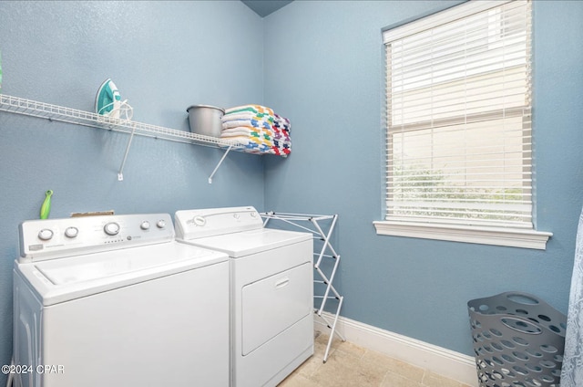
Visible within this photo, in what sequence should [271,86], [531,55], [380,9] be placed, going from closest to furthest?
[531,55], [380,9], [271,86]

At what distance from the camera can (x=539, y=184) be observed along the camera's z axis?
139 cm

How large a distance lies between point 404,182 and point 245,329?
138cm

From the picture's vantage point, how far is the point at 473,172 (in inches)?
63.8

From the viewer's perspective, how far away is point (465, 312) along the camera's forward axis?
5.24 ft

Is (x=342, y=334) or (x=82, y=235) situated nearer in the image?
(x=82, y=235)

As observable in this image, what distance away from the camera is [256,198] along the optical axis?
247 cm

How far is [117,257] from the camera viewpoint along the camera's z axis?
47.5 inches

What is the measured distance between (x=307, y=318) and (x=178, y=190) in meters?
1.23

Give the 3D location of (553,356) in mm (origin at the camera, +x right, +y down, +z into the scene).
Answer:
(1122, 697, 1146)

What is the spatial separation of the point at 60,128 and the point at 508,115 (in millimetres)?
2435

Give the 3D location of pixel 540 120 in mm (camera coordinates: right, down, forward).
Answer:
(1288, -379, 1384)

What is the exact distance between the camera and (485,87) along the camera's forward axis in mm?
1599

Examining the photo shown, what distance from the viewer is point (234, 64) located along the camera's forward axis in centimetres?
227

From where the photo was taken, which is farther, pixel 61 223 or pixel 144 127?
pixel 144 127

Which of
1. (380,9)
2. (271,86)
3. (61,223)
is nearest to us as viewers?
(61,223)

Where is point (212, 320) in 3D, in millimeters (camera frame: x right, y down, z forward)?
(-352, 568, 1195)

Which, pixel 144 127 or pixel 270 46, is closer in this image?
pixel 144 127

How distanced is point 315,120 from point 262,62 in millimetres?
880

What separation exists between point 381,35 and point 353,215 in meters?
1.30

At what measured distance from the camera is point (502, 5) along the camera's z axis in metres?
1.54

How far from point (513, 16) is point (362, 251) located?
167 cm

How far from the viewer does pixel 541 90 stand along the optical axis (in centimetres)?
138
